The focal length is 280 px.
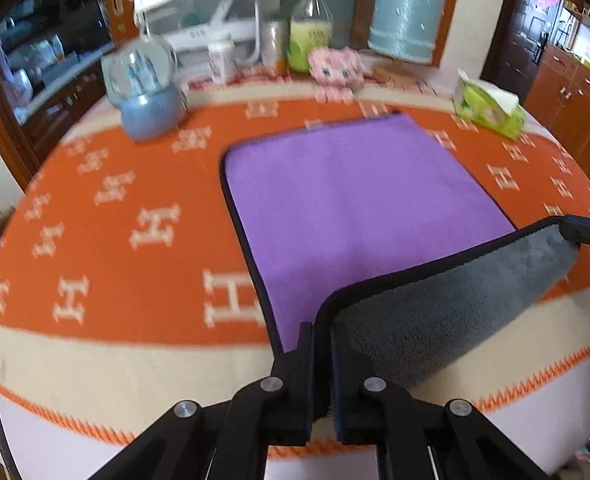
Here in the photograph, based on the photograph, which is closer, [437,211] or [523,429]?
[523,429]

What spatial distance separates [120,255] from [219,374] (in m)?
0.153

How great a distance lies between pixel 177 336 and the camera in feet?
0.610

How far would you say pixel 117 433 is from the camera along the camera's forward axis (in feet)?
0.445

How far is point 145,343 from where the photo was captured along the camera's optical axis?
181 millimetres

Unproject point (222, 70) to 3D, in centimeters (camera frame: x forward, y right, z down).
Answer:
(44.8, -14.5, -32.7)

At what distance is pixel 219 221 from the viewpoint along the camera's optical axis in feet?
0.826

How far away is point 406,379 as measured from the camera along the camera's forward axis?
0.144m

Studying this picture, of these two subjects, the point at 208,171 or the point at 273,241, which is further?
the point at 208,171

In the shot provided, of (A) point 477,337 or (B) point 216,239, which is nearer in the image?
(A) point 477,337

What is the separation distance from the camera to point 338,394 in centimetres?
7.2

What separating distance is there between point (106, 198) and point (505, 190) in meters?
0.512

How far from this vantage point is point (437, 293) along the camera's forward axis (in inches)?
5.79

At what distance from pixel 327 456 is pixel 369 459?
28 millimetres

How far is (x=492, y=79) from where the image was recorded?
85.20 inches

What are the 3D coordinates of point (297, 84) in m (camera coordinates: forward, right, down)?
(0.445, -0.001, -0.281)

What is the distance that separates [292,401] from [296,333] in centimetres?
11.6

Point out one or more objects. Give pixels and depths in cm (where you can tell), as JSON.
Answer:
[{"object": "pale blue lamp shade", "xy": [408, 15]}, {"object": "pink toy", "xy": [336, 66], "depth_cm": 36.2}, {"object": "snow globe", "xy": [145, 91], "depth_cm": 29.6}, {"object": "orange tablecloth", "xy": [129, 208], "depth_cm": 26.6}, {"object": "green tissue box", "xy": [491, 107], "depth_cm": 35.5}, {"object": "towel", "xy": [354, 199], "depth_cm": 26.0}]
